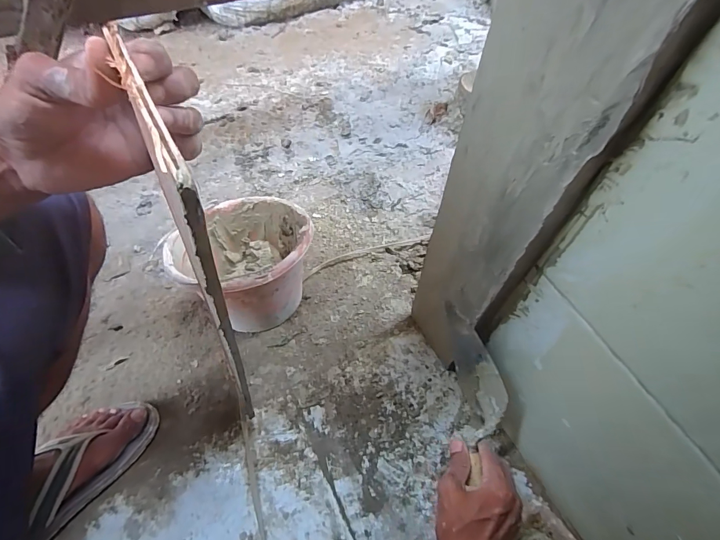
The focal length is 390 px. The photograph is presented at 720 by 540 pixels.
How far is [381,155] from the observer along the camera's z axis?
980 millimetres

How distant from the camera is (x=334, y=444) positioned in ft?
1.856

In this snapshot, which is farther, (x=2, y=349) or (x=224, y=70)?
(x=224, y=70)

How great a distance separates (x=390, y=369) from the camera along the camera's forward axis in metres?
0.625

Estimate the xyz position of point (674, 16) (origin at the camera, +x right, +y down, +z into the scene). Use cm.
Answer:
(14.2, -11.4, 17.5)

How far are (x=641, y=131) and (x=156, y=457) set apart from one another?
25.99 inches

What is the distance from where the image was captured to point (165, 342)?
27.88 inches

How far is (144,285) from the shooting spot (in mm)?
789

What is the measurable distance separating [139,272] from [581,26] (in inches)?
32.92

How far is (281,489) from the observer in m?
0.535

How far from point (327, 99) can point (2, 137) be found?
0.941m

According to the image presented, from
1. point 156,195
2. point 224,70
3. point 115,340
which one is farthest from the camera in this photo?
point 224,70

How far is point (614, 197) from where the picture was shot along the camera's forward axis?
26.2 centimetres

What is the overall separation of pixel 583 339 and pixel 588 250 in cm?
9.1

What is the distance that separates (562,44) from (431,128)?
0.820m

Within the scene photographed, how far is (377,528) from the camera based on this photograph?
1.674 feet

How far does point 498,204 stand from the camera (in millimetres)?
345

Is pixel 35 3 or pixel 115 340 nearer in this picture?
pixel 35 3

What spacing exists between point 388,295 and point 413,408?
0.698 feet

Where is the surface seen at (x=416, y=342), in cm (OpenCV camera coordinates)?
(9.4, 12.2, 64.8)

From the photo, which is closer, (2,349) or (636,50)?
(636,50)

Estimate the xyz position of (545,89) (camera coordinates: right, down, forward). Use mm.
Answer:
(122, -119, 256)

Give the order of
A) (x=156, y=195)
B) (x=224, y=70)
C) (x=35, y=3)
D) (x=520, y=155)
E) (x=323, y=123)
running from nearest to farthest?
(x=520, y=155), (x=35, y=3), (x=156, y=195), (x=323, y=123), (x=224, y=70)
